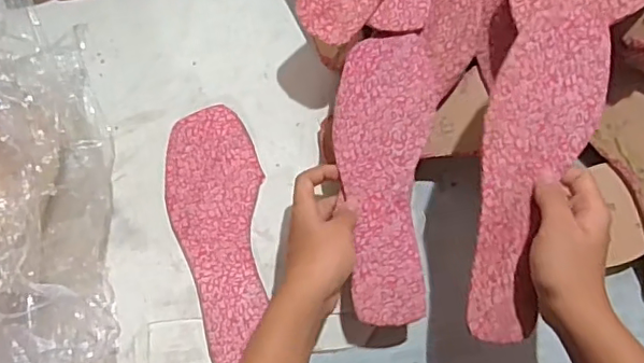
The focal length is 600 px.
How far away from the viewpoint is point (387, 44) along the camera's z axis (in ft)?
1.707

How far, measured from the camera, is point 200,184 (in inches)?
22.03

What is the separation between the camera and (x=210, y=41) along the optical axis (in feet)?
2.008

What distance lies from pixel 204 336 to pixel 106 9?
0.351m

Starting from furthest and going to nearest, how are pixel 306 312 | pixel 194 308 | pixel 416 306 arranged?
1. pixel 194 308
2. pixel 416 306
3. pixel 306 312

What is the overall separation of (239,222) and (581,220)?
0.933ft

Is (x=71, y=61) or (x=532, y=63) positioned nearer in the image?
(x=532, y=63)

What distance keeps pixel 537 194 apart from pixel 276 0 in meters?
0.334

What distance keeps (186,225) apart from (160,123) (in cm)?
11.1

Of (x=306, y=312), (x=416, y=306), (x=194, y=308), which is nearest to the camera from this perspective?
(x=306, y=312)

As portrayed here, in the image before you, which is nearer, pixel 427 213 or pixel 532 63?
pixel 532 63

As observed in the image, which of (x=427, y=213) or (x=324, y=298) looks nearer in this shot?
(x=324, y=298)

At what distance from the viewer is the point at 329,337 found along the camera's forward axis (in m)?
0.532

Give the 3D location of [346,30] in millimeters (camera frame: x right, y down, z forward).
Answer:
(21, -126, 510)

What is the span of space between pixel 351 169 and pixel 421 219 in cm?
9.0

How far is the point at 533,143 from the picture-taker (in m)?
0.442

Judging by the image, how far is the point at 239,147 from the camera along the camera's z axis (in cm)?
57.0

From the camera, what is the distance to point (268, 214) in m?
0.561

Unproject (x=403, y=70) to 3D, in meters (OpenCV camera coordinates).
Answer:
(0.069, -0.094, 0.515)

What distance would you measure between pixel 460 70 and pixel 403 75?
0.047 meters

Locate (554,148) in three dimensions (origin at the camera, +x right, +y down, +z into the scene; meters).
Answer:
(0.168, -0.024, 0.446)

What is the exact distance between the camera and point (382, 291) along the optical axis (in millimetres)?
492

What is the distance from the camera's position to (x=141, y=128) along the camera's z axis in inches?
23.18
